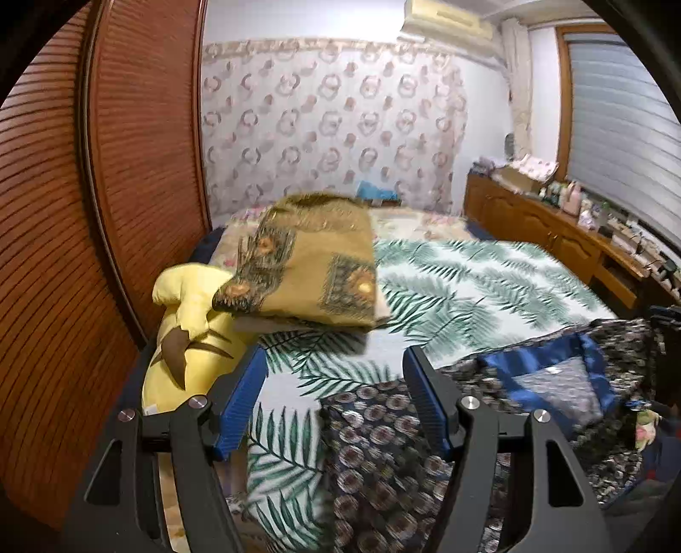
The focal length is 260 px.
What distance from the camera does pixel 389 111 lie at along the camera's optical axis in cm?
172.4

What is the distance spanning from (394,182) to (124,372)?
7.097 ft

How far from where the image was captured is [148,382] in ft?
1.033

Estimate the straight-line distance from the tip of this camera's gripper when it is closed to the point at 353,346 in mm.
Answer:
161

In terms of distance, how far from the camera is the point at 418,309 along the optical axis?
338 millimetres

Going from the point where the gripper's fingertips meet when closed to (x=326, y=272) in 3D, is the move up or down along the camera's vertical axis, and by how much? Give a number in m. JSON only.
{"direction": "up", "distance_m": 0.051}

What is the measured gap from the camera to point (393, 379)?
248mm

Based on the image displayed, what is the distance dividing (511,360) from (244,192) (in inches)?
85.59

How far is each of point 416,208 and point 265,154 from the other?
133.8 centimetres

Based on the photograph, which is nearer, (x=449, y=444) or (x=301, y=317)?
(x=449, y=444)

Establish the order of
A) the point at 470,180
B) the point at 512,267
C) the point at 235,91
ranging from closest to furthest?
the point at 512,267, the point at 235,91, the point at 470,180

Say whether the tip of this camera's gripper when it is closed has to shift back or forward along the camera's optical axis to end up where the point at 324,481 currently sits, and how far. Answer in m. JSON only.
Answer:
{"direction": "forward", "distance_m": 0.033}

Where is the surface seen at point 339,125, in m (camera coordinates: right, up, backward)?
(0.049, 1.249, -1.780)

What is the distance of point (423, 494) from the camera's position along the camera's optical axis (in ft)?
0.383

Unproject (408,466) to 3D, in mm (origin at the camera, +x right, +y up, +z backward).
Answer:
(49, -117, -137)

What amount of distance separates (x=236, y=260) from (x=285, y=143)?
140.7cm

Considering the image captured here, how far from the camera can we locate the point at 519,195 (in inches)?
56.48

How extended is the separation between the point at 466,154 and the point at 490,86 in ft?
2.539

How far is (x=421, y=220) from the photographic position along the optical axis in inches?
54.83

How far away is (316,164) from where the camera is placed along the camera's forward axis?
6.337ft

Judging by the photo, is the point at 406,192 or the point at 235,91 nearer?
the point at 235,91

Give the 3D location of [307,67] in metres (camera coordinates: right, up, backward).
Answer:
(-0.195, 1.670, -1.495)

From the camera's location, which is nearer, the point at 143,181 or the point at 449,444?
the point at 449,444

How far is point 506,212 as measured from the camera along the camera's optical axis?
5.262ft

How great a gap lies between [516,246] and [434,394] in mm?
624

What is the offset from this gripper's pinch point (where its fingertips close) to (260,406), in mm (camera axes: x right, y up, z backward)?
(-67, -76, -89)

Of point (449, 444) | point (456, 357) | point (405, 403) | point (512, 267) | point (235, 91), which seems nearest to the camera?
point (449, 444)
